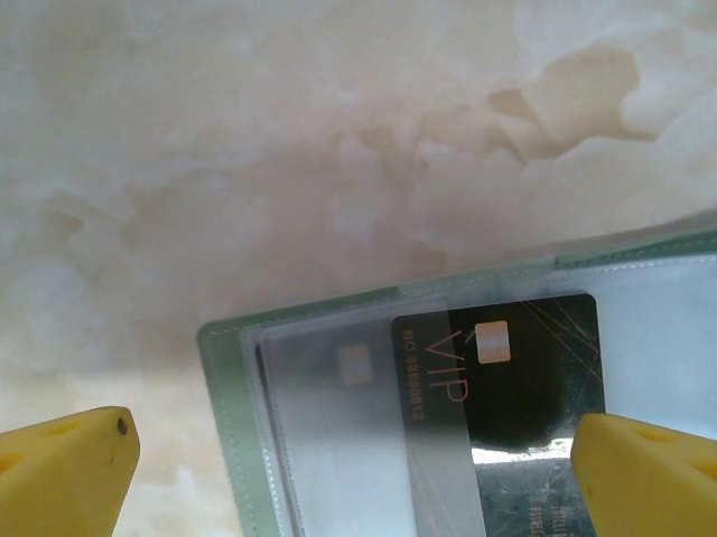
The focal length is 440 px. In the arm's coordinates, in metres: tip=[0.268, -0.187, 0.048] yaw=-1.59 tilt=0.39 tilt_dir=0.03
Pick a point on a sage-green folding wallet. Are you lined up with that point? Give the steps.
Sage-green folding wallet: at (415, 408)
Spot straight below the gripper: (357, 381)
Gap right in the image ≈ 0.017 m
Gap up in the image ≈ -0.008 m
Image right, in the arm's axes = (cos(yaw), sin(yaw)) = (cos(-1.59), sin(-1.59)) = (-0.019, -1.000)
Image up, in the arm's axes = (-sin(yaw), cos(yaw)) = (1.000, -0.019)
Move = gap right * image right + gap up * image up = 0.017 * (-0.019, -1.000) + (-0.008) * (1.000, -0.019) = (-0.008, -0.017) m
New position = tip + move = (0.268, -0.187) + (-0.008, -0.017) = (0.260, -0.204) m
Distance to move = sqrt((-0.008)^2 + (-0.017)^2) = 0.019 m
Lined up (within 0.02 m)? 0.019 < 0.02, so yes
